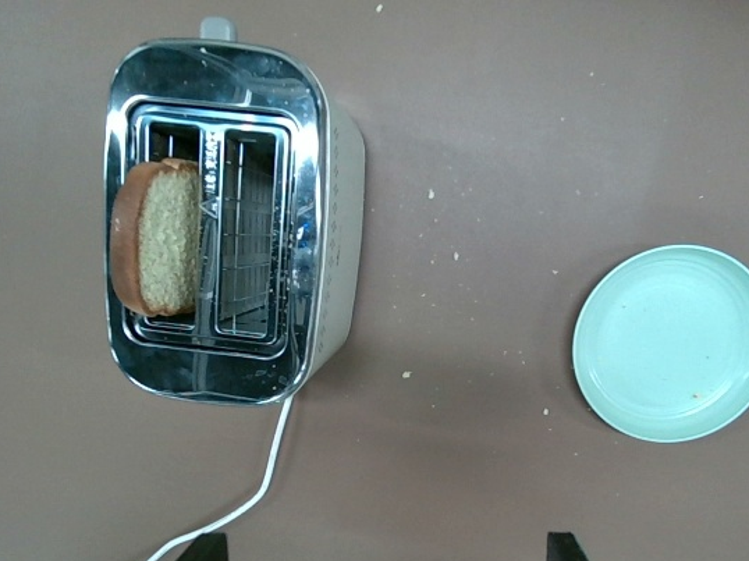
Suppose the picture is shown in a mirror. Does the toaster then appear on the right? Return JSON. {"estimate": "yes"}
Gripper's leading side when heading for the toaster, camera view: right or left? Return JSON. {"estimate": "left"}
